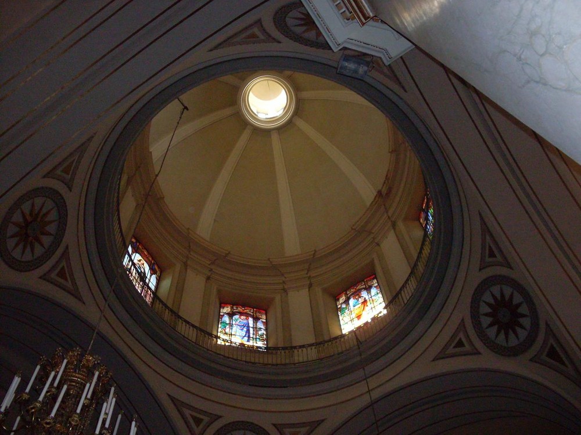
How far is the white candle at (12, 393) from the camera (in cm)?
457.8
